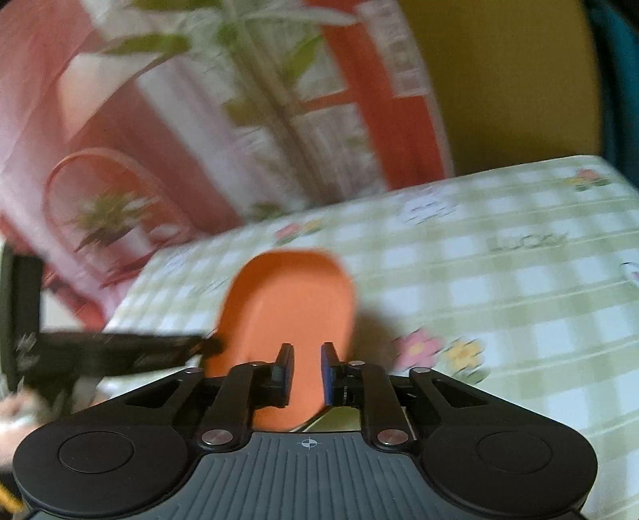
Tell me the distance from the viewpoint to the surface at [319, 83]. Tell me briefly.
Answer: Somewhere near 35.9 centimetres.
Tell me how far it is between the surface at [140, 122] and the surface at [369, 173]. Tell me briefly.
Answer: I get 41.0 centimetres.
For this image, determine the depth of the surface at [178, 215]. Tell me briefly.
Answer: It's 59.9 centimetres away.
